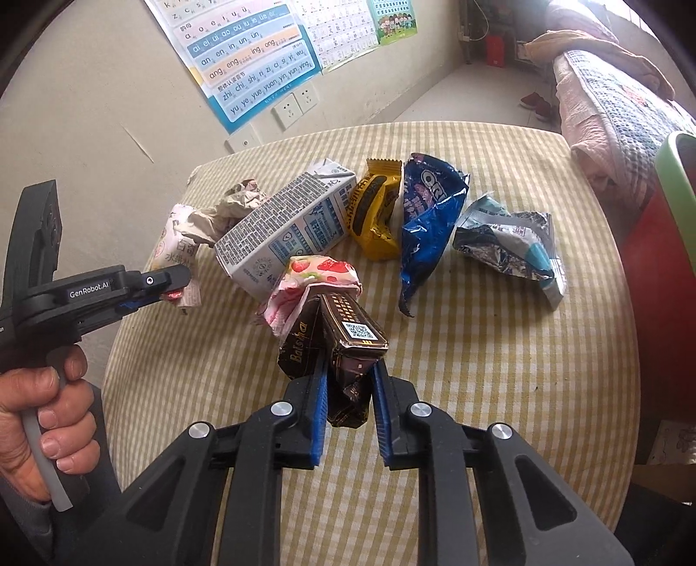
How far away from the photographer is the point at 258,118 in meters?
0.59

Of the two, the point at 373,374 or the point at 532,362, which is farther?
the point at 532,362

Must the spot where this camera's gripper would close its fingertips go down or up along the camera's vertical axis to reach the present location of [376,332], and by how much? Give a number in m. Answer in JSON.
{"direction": "up", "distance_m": 0.021}

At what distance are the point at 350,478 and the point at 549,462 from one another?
124 mm

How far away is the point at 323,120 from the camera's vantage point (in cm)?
77.9

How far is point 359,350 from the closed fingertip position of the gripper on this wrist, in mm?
34

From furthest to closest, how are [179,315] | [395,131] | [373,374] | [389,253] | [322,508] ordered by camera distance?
[395,131], [179,315], [389,253], [322,508], [373,374]

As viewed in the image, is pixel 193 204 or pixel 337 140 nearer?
pixel 337 140

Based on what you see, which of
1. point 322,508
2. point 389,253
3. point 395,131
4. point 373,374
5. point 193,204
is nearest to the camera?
point 373,374

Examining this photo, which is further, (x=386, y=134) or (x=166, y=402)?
(x=386, y=134)

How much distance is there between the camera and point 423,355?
0.16 m

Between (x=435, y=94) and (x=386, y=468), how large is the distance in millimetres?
1619

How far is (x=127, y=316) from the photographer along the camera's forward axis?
0.26 metres

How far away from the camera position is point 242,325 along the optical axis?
204 mm

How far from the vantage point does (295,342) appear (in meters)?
0.13

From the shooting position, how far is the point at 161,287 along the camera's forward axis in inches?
6.32

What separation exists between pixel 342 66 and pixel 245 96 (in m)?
0.41

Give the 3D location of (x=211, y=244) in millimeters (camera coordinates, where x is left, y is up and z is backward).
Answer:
(110, 39, -192)

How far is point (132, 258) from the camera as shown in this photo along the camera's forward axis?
0.49 meters

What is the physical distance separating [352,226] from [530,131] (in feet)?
0.86

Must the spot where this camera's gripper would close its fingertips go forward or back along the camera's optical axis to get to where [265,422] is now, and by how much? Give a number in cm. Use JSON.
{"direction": "back", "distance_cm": 5.7}

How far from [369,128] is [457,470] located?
1.103 feet

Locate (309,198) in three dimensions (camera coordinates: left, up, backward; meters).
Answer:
(0.026, 0.064, -0.171)

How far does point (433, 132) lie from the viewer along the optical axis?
0.828 feet

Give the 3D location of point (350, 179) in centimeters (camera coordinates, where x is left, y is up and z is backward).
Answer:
(-0.1, 7.9, -17.2)

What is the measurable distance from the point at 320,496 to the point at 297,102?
0.90 m

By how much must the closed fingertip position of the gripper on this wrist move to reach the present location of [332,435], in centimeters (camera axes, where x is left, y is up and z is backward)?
(1.1, -5.0, -2.0)
